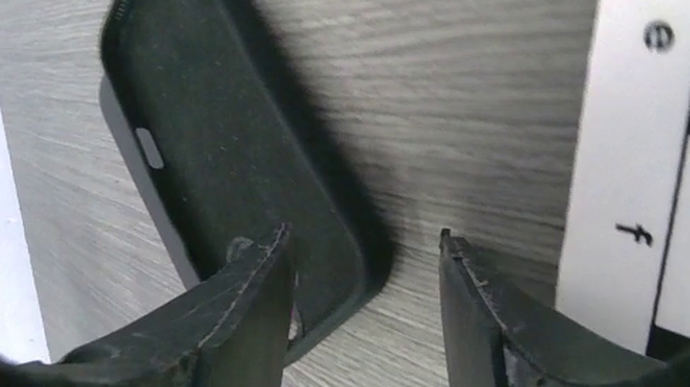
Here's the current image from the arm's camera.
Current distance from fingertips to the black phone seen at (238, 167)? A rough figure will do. Approximately 8 centimetres.
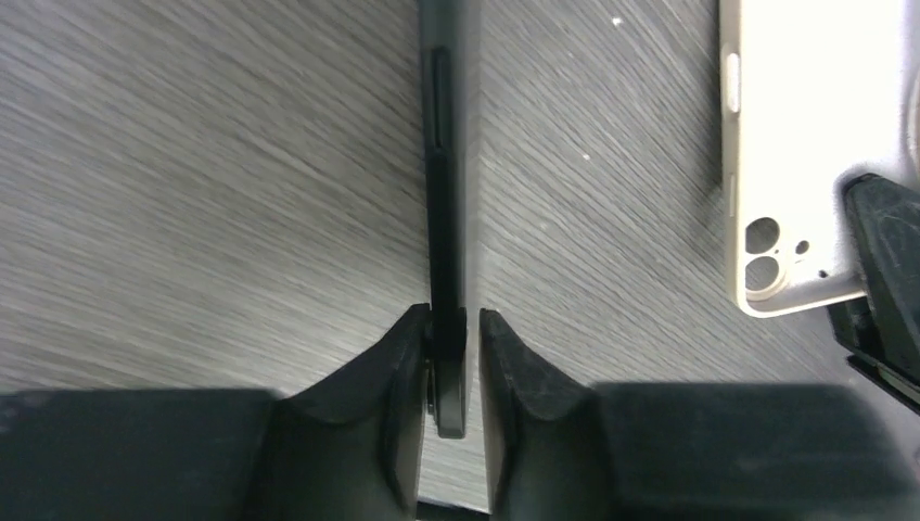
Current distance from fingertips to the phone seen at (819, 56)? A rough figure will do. Approximately 17 centimetres.
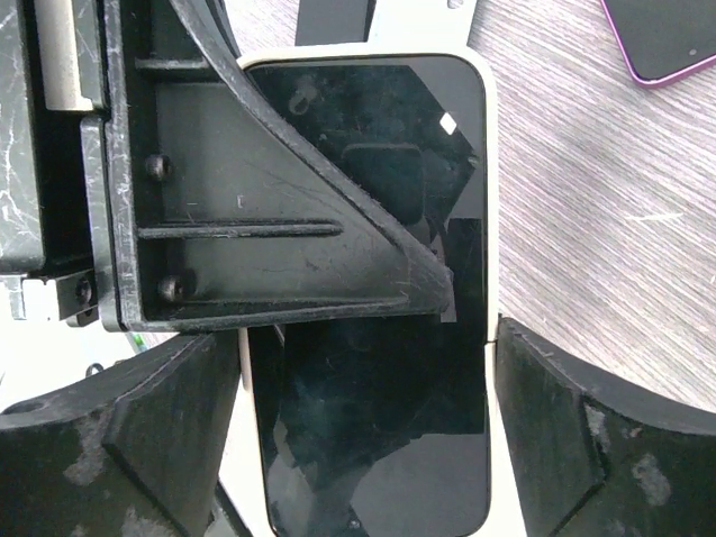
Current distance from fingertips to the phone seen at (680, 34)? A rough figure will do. Approximately 24 centimetres.
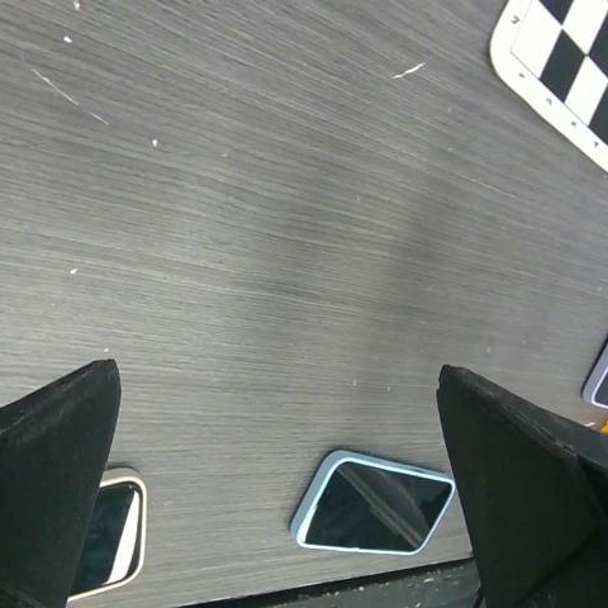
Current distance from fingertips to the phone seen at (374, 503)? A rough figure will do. Approximately 31 centimetres.
